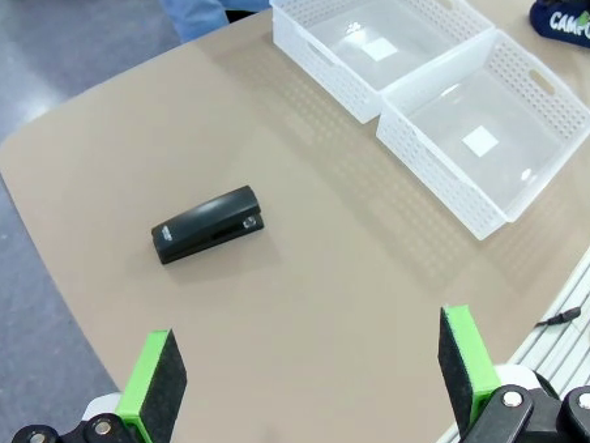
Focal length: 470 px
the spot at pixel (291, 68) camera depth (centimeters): 64.9
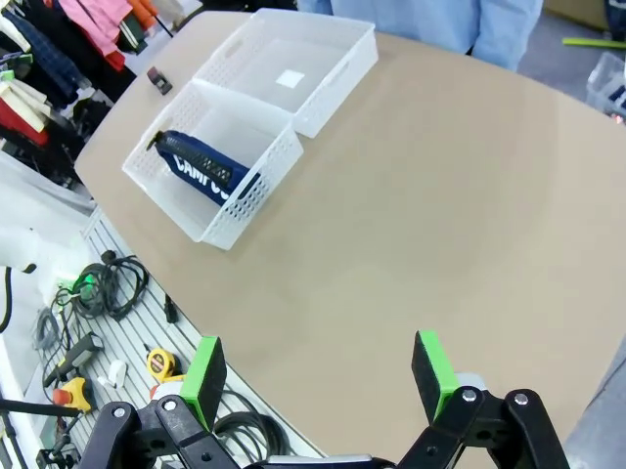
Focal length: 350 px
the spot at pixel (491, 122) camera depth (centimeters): 44.1
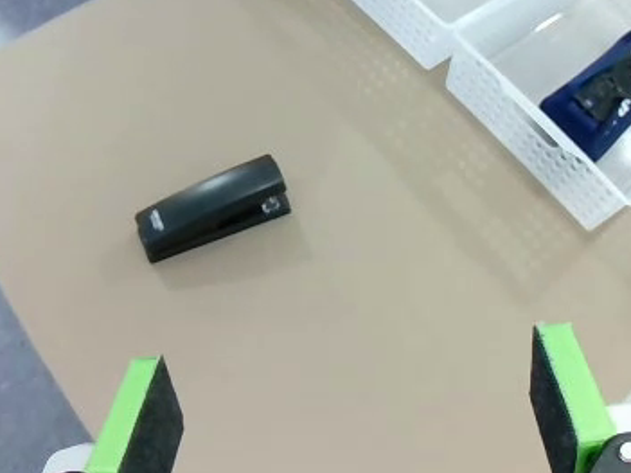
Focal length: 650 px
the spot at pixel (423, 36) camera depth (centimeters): 57.4
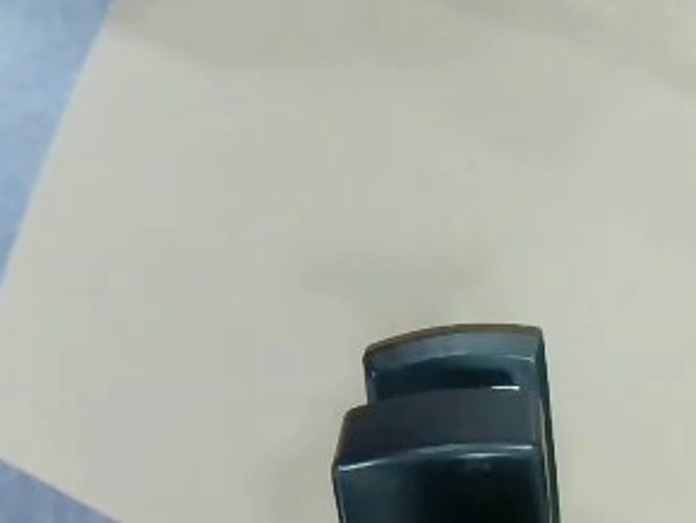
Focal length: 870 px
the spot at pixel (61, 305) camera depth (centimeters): 45.7
